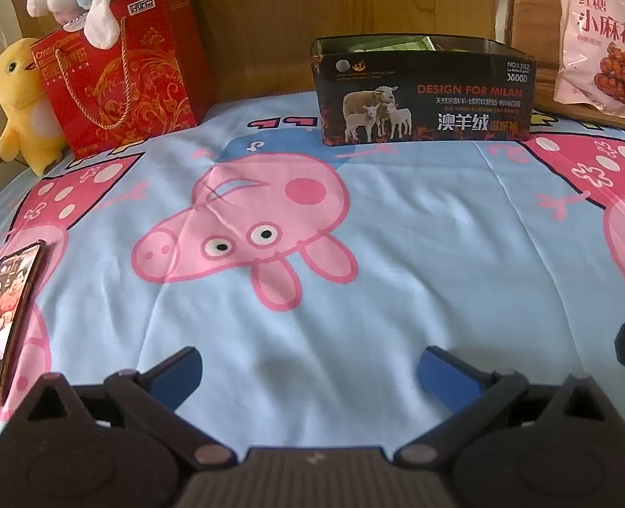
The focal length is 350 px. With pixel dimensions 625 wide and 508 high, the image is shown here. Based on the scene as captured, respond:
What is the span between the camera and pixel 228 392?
148 millimetres

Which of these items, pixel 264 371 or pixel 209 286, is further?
pixel 209 286

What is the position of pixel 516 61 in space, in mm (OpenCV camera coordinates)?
(171, -166, 224)

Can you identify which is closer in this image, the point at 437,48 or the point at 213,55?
the point at 437,48

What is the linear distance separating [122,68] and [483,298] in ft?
1.409

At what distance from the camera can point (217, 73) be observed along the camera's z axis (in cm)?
44.0

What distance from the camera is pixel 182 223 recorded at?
0.244m

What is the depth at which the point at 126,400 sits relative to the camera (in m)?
0.072

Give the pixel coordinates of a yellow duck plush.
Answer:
(24, 102)

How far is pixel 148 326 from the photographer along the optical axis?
18.1cm

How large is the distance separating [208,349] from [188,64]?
1.154 feet

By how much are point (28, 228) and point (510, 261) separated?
0.448 meters

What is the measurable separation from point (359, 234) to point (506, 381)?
0.141 m

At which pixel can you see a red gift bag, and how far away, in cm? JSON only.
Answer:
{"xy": [119, 65], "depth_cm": 32.2}

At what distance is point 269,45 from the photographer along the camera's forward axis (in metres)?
0.415

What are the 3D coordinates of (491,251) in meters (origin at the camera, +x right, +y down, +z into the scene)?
(0.105, -0.002, 0.186)

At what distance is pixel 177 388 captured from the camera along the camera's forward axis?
0.108 metres

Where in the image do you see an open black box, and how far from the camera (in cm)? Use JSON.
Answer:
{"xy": [424, 90], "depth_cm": 25.4}

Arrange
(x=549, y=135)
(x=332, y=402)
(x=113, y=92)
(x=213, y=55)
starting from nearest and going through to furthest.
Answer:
(x=332, y=402) < (x=549, y=135) < (x=113, y=92) < (x=213, y=55)

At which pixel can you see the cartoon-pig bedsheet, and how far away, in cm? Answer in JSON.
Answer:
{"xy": [400, 238], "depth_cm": 20.4}

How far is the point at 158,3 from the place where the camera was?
10.93 inches
